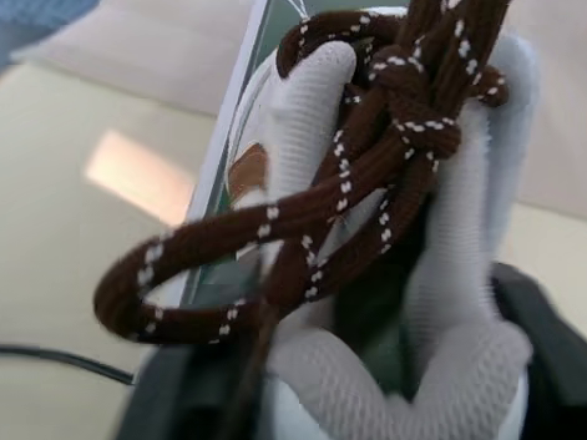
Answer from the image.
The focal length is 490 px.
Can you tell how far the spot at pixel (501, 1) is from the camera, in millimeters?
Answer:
about 64mm
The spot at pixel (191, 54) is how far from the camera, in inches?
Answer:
about 13.9in
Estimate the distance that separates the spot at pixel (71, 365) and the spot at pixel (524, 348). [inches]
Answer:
about 6.8in
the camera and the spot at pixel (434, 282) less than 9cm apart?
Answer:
yes
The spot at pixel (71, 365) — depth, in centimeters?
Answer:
about 18.7cm
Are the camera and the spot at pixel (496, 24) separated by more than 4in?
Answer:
no
